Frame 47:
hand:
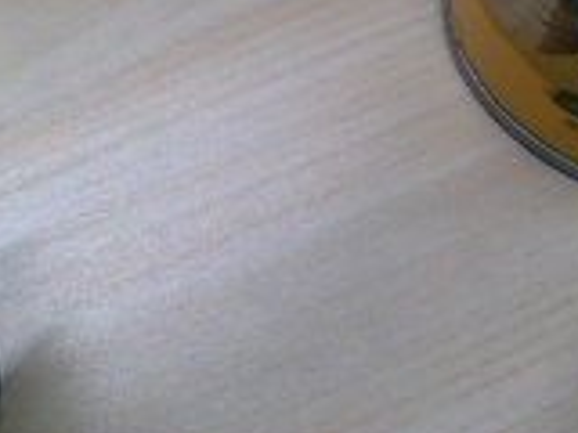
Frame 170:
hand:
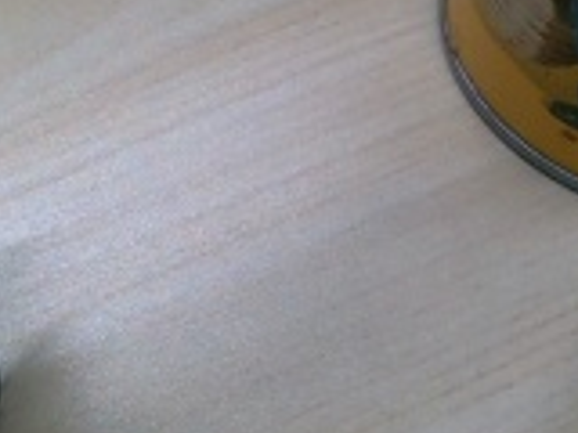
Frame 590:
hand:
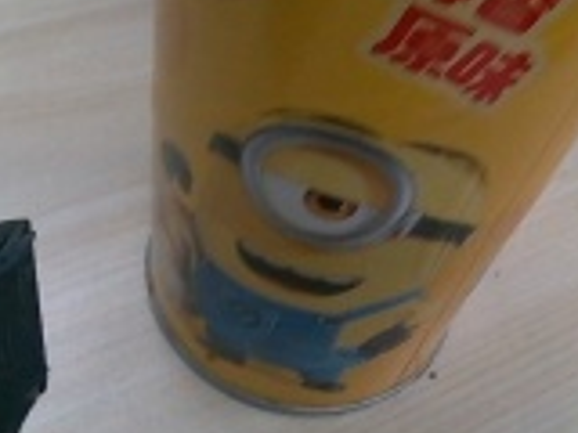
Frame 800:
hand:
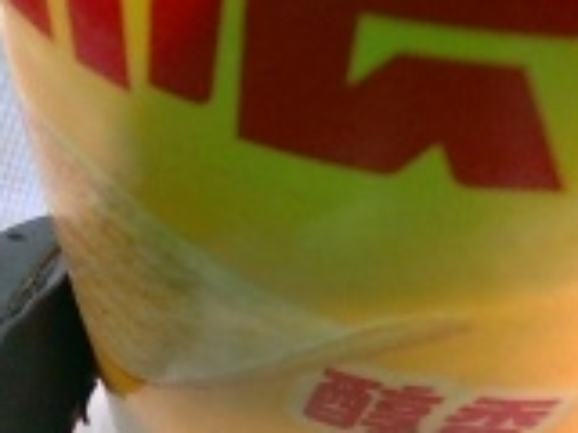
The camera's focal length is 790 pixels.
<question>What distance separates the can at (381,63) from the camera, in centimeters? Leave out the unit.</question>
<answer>4.0</answer>
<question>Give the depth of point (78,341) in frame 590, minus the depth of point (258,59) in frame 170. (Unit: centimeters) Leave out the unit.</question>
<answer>3.9</answer>
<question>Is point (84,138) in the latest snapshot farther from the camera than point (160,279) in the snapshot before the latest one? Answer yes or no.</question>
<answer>No</answer>
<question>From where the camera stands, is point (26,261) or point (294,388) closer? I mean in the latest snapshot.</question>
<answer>point (294,388)</answer>
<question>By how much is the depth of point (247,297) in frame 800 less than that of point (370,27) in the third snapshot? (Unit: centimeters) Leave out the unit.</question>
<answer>2.4</answer>
